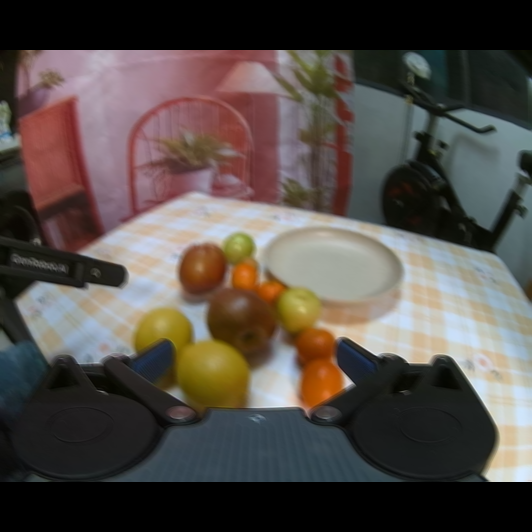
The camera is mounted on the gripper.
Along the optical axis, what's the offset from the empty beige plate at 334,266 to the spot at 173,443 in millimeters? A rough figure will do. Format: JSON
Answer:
{"result_mm": -300}
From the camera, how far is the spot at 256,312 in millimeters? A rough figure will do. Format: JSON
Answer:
{"result_mm": 206}
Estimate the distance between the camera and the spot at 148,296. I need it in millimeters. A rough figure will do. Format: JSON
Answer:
{"result_mm": 313}
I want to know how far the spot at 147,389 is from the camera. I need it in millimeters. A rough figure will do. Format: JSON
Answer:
{"result_mm": 68}
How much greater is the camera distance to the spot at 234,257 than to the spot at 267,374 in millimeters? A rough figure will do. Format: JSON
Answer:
{"result_mm": 127}
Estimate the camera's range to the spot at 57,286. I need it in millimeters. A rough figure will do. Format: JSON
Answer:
{"result_mm": 340}
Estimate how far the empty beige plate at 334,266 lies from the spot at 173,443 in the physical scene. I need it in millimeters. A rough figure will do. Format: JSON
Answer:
{"result_mm": 333}
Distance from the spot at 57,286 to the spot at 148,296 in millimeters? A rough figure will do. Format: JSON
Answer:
{"result_mm": 213}
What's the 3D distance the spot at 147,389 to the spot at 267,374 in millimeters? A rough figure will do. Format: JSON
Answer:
{"result_mm": 163}
